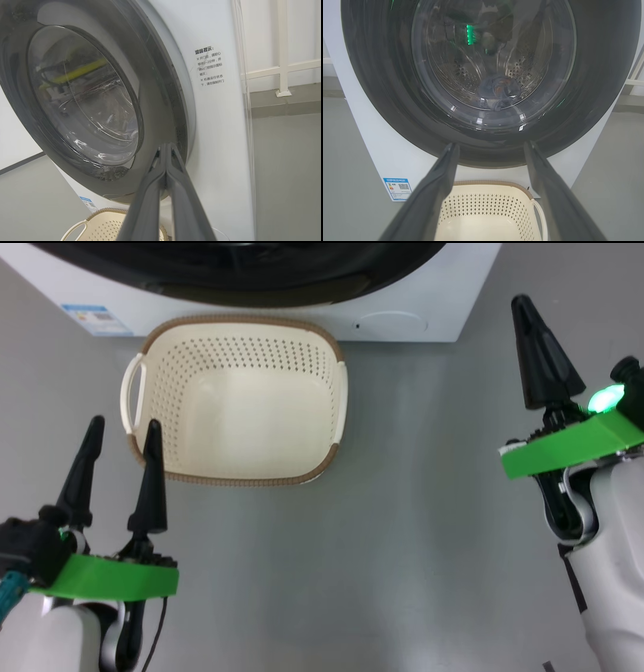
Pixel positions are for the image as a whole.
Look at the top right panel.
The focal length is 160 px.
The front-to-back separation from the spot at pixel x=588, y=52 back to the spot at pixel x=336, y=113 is 559 mm.
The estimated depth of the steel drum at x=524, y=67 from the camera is 331 mm.
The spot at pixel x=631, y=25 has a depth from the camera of 216 mm.
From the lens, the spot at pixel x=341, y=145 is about 662 mm away.
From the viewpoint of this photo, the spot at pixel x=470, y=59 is 328 mm away.
